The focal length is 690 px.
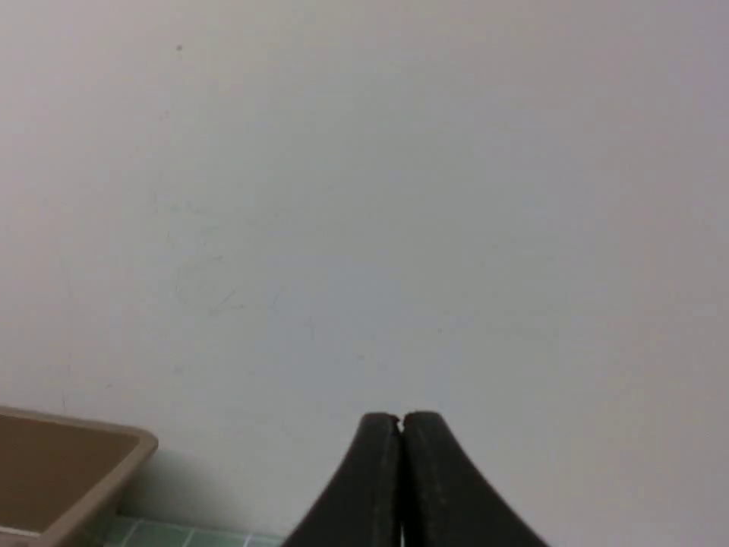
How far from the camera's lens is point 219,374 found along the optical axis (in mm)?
485

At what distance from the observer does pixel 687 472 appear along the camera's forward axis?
0.446m

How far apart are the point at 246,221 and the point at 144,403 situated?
0.156m

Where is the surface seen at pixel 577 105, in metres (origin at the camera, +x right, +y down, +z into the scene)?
(0.127, -0.100, 0.411)

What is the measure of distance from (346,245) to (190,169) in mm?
114

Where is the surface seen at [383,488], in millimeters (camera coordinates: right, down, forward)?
(3, 28, 89)

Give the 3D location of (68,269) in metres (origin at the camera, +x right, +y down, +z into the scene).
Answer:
(-0.206, -0.003, 0.487)

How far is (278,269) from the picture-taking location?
46.2cm

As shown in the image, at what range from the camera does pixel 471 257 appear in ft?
1.442

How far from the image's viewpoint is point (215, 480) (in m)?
0.501

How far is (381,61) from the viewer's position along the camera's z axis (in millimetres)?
424

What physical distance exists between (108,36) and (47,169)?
0.099 meters

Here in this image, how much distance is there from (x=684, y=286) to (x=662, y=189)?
2.43 inches

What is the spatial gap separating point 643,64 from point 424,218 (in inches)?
6.12

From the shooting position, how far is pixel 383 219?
0.443 m

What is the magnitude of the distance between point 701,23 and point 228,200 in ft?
0.996

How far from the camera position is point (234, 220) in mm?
460

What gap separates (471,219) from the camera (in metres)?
0.434
